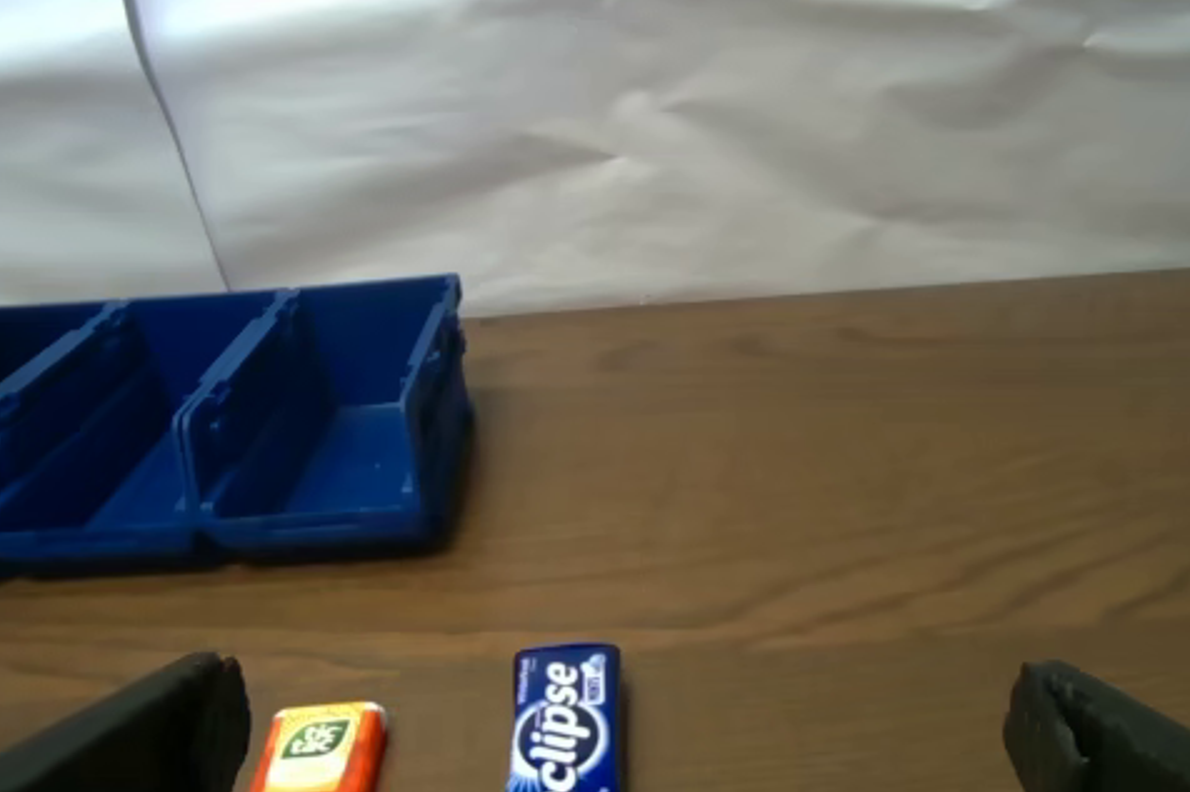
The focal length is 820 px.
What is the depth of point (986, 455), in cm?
43.0
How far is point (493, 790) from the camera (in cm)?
27.6
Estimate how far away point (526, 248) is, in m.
0.59
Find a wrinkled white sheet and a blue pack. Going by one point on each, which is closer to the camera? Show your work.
Wrinkled white sheet: pixel (598, 128), depth ~ 55.2 cm
Blue pack: pixel (566, 778), depth ~ 25.2 cm
Compare the depths: 25.2 < 55.2
Closer to the camera: blue pack
